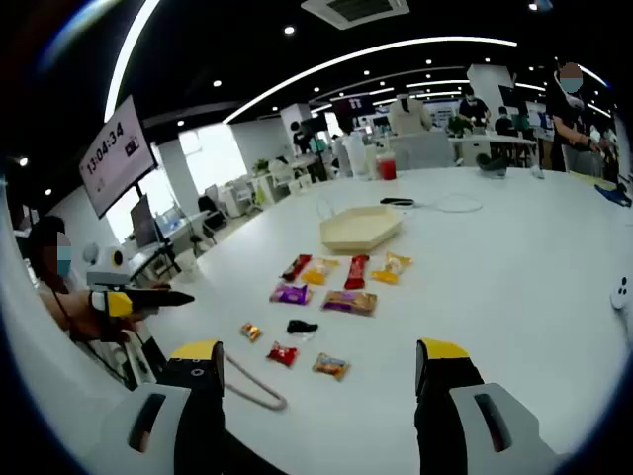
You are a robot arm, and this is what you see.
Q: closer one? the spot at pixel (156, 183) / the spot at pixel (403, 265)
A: the spot at pixel (403, 265)
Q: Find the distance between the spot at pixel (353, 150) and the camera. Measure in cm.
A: 95.3 cm
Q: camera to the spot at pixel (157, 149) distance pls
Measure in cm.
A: 337.4 cm
